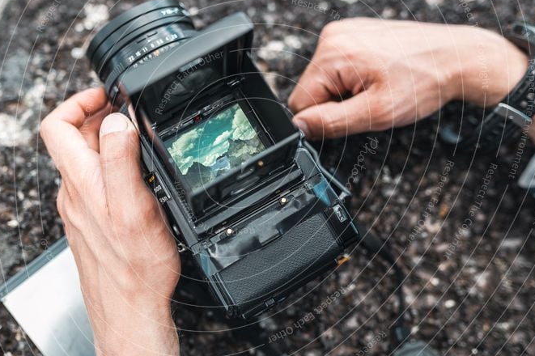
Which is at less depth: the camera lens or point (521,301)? the camera lens
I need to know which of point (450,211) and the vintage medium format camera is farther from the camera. point (450,211)
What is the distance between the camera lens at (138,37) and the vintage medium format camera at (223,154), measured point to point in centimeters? 8.9 cm
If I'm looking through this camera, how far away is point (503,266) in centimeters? 58.1 cm
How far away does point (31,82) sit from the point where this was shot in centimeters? 61.6 cm
